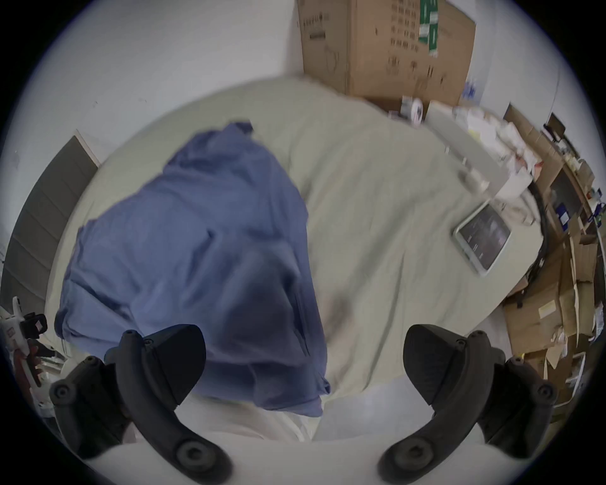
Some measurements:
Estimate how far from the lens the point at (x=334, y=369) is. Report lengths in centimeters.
Estimated at 13.1 cm.
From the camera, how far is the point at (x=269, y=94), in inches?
The camera is 18.2 in from the point at (x=269, y=94).
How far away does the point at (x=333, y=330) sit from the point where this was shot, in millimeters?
Maybe 148 mm.
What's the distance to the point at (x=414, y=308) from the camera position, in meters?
0.149 m or so.
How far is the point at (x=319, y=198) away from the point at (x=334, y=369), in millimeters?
Approximately 189 mm.
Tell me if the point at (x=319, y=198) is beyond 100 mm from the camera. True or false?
true
